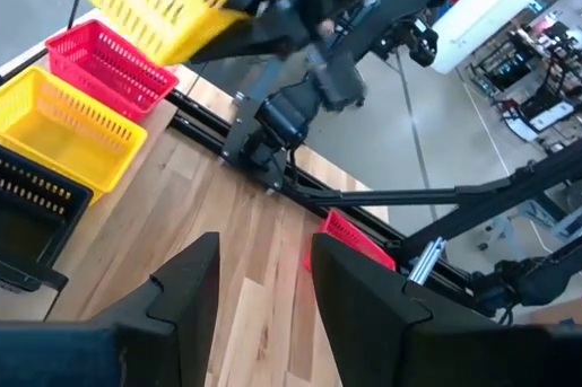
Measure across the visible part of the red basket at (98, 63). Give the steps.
Real size ≈ 15.7 cm
Edge pixels: (59, 35), (155, 104)
Apparent size = sqrt((155 - 59)^2 + (104 - 35)^2) = 118 px
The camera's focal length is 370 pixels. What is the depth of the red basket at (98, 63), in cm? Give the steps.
Depth = focal length * real size / apparent size = 370 * 15.7 / 118 = 49.2 cm
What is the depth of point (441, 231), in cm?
67.4
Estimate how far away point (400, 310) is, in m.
0.06
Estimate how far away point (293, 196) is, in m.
0.69
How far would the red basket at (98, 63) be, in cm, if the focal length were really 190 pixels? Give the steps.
Depth = focal length * real size / apparent size = 190 * 15.7 / 118 = 25.3 cm
